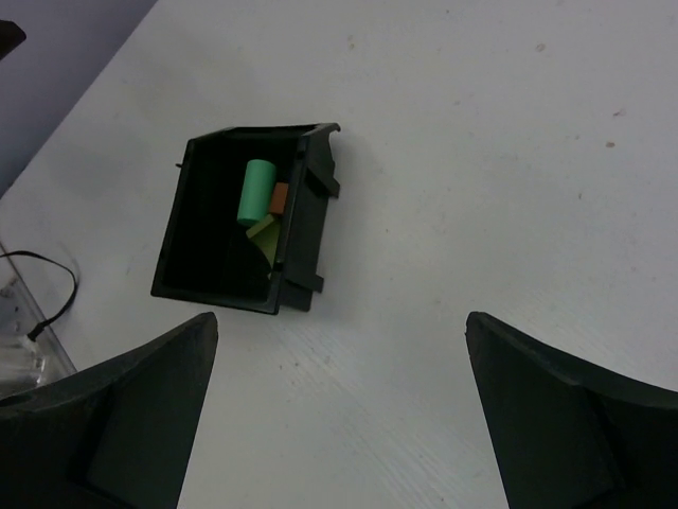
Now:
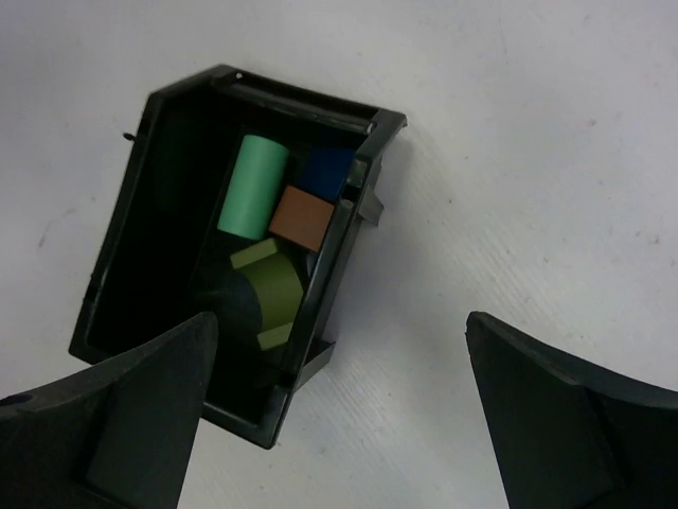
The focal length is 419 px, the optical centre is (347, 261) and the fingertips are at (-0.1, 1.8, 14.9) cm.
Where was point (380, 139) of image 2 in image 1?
[320, 131]
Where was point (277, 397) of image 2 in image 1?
[274, 282]
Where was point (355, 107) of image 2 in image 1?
[309, 127]
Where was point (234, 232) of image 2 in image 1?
[246, 217]
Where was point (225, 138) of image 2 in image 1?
[238, 171]
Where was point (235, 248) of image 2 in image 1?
[248, 227]
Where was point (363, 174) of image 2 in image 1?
[305, 144]
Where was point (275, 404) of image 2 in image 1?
[275, 285]
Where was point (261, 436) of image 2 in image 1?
[268, 308]
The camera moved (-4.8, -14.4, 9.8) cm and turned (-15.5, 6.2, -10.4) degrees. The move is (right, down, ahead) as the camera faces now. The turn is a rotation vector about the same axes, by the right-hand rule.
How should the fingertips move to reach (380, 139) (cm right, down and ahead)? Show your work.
Match in image 1: (320, 131)
Lens distortion: small
With the camera's turn undone = (320, 131) rotated by (15.5, -6.2, 10.4) degrees = (306, -18)
Shift in y = -18 - 139 = -157 px
Pixels from centre = -18 - 261 = -279 px
Depth = (focal length · move down - pixels from centre · move ahead) / shift = (419 · (-14.4) - (-279) · 9.8) / (-157) = (-6033.6 - (-2734.2)) / (-157) = -3299.4 / (-157) = 21.0 cm
Right of the camera = (x - centre x) · depth / focal length = (380 - 347) · 21.0 / 419 = 1.7 cm
Down from the camera = (y - centre y) · depth / focal length = (139 - 261) · 21.0 / 419 = -6.1 cm
From the fingertips = (right, down, depth) - fingertips = (1.7, -6.1, 21.0) - (-0.1, 1.8, 14.9) = (1.8, -7.9, 6.1) cm
If I closed now, would that point be between the fingertips? no
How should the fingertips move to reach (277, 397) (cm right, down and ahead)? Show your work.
Match in image 1: (274, 282)
Lens distortion: small
With the camera's turn undone = (274, 282) rotated by (15.5, -6.2, 10.4) degrees = (231, 148)
Shift in y = 148 - 397 = -249 px
Pixels from centre = 148 - 261 = -113 px
Depth = (focal length · move down - pixels from centre · move ahead) / shift = (419 · (-14.4) - (-113) · 9.8) / (-249) = (-6033.6 - (-1107.4)) / (-249) = -4926.2 / (-249) = 19.8 cm
Right of the camera = (x - centre x) · depth / focal length = (277 - 347) · 19.8 / 419 = -3.3 cm
Down from the camera = (y - centre y) · depth / focal length = (397 - 261) · 19.8 / 419 = 6.4 cm
From the fingertips = (right, down, depth) - fingertips = (-3.3, 6.4, 19.8) - (-0.1, 1.8, 14.9) = (-3.2, 4.6, 4.9) cm
If I closed now, would that point be between the fingertips? no
